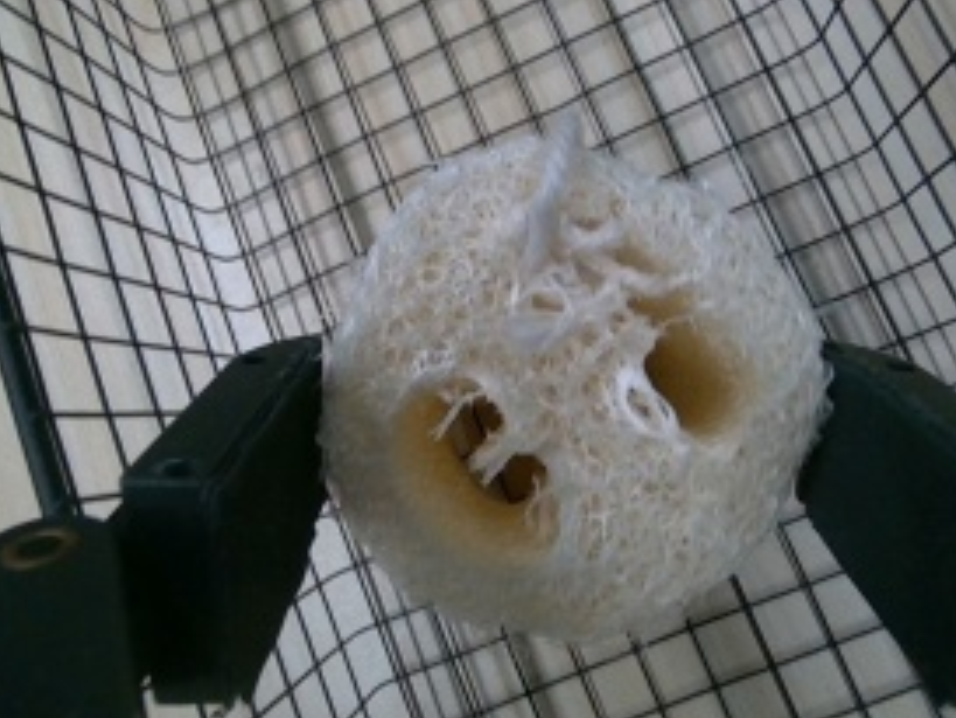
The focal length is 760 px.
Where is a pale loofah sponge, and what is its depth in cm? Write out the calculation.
Position in the image: (576, 369)
Edges: (450, 611), (681, 186)
Size in pixels = sqrt((681 - 450)**2 + (611 - 186)**2) = 484 px
Real size ~ 5.0 cm
Distance from the camera = focal length * real size / size in pixels = 760 * 5.0 / 484 = 7.9 cm
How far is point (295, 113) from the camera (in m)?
0.188
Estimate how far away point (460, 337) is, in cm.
7.6
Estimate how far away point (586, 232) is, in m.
0.074
